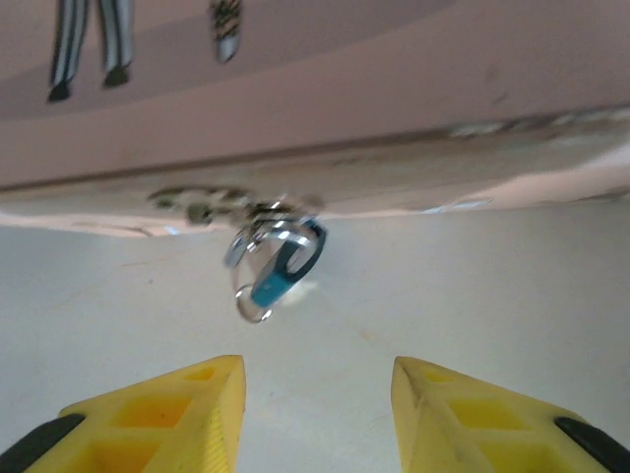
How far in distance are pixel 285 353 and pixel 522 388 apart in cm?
8.1

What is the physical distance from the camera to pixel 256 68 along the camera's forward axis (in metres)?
0.063

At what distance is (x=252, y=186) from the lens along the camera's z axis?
0.074 m

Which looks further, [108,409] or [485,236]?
[485,236]

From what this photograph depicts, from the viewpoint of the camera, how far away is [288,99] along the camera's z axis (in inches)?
2.37

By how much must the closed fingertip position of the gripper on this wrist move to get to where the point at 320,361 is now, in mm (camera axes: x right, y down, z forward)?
(1, 13, 50)

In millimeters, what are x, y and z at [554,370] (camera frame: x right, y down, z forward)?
(74, 41, 118)

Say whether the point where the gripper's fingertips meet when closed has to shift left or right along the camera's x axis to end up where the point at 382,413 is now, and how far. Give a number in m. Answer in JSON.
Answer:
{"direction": "right", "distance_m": 0.023}

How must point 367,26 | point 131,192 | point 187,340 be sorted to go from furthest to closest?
point 187,340, point 131,192, point 367,26

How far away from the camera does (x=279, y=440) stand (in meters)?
0.148

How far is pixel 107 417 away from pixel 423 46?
7.6 centimetres

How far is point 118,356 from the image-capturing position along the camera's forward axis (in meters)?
0.178

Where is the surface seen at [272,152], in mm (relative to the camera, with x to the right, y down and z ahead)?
(-6, -13, 61)

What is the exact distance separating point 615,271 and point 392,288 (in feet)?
0.218

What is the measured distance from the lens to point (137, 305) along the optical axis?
0.176 m

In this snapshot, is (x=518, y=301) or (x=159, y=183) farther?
(x=518, y=301)

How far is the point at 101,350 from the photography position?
18.2 centimetres

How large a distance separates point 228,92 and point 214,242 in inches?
4.18

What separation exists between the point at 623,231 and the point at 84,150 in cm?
14.3

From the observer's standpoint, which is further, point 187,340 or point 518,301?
point 187,340

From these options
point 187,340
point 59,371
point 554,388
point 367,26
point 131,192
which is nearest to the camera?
point 367,26

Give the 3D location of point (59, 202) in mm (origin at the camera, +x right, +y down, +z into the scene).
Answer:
(-56, -8, 85)

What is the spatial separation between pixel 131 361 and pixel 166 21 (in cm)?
15.3

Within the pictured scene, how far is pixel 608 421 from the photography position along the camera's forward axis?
0.112 m

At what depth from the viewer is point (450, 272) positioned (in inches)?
5.11

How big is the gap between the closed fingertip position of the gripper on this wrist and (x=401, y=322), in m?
0.050

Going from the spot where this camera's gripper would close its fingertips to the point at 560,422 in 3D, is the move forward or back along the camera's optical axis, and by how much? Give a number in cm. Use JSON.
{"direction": "back", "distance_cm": 3.2}
